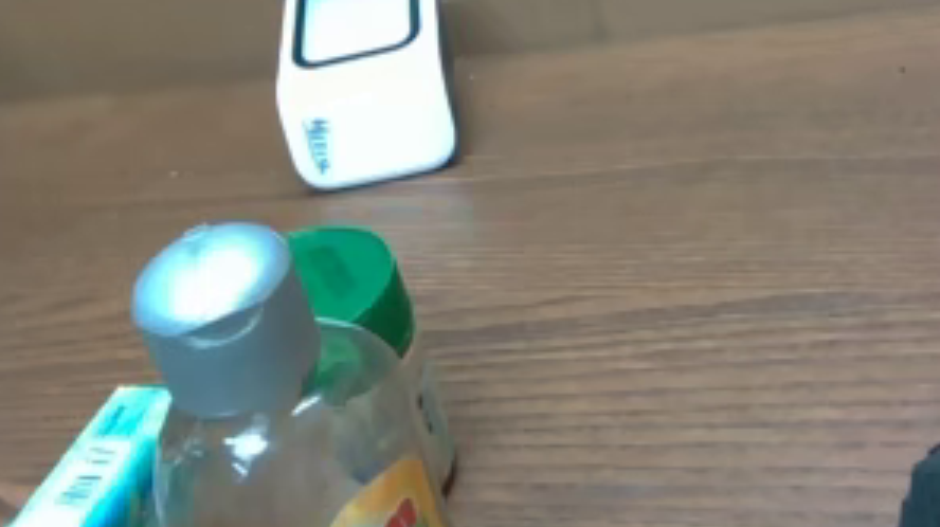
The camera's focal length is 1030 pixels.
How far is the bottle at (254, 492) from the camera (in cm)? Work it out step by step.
Real size ~ 5.3 cm
Edge pixels: (164, 525), (418, 434)
Size in the image = sqrt((418 - 164)**2 + (525 - 434)**2) = 270 px
Depth = focal length * real size / size in the image = 1030 * 5.3 / 270 = 20.2 cm
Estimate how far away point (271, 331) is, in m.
0.185
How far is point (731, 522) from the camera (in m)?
0.303
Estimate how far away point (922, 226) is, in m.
0.400
